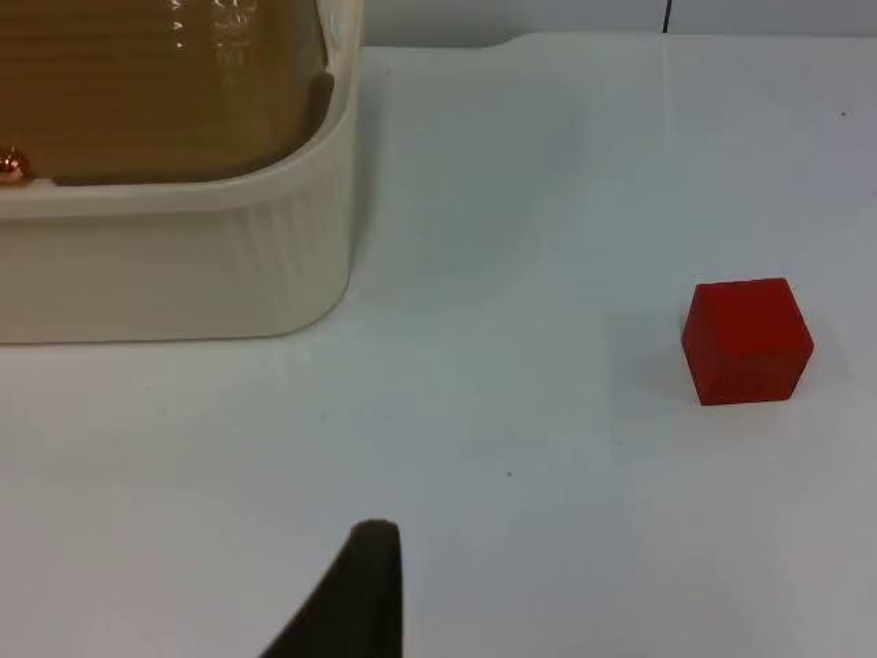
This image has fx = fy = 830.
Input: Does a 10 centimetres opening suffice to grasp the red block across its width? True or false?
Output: true
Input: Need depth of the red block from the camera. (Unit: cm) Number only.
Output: 43.5
